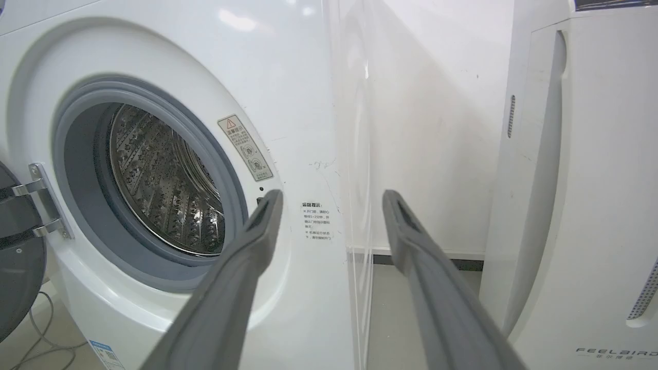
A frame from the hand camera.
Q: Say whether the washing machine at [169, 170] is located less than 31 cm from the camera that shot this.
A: No
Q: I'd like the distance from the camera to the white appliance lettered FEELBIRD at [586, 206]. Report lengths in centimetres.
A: 36.1
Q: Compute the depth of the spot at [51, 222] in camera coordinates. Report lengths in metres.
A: 0.413
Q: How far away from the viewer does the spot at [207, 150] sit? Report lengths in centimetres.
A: 30.2
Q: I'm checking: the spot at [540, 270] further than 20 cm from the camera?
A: Yes
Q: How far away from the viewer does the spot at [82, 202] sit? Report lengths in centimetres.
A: 41.4
